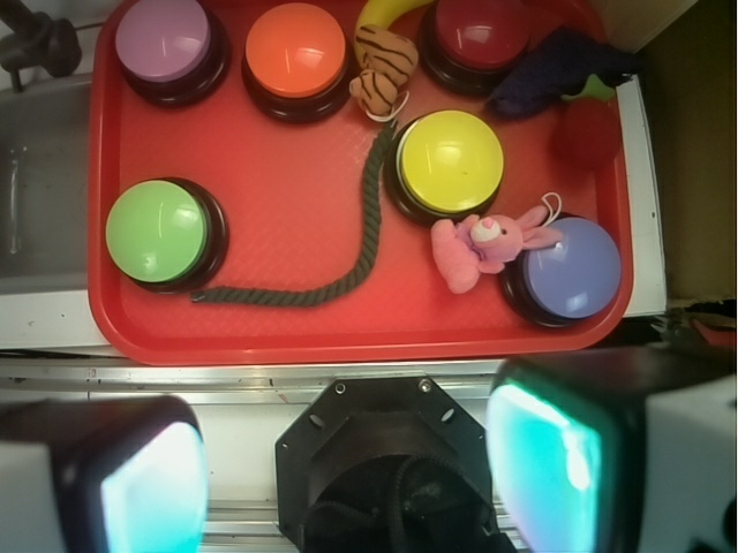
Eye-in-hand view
Less than 20 cm between the lens and the red tray near (x=300, y=196)? (yes/no)
Answer: no
What is the distance between the red tray near (x=300, y=196) and the pale-green dome button near (x=158, y=230), measured point to point in centimeters? Tell me briefly.
Answer: 10.3 cm
How far apart, point to point, are the spot at (x=107, y=368) and the spot at (x=712, y=144) in centimeters? Answer in a sentence.
Answer: They're about 50.9 cm apart.
How far away does the spot at (x=517, y=65) sit from the point where this was shot in centimeters? Tell me briefly.
Answer: About 28.4 cm from the camera.
Has the spot at (x=120, y=77) got more than 20 cm of space between it and the camera? (yes/no)
Answer: yes
How far would I have to move to get from the spot at (x=517, y=65) to the spot at (x=602, y=110) in a straight line in centimeters? Tell me briefly.
Answer: Close to 7.5 cm.
Estimate the camera's range to the pale-green dome button near (x=158, y=230). Use centimeters. Answer in a sentence.
Answer: Its depth is about 25.3 cm.
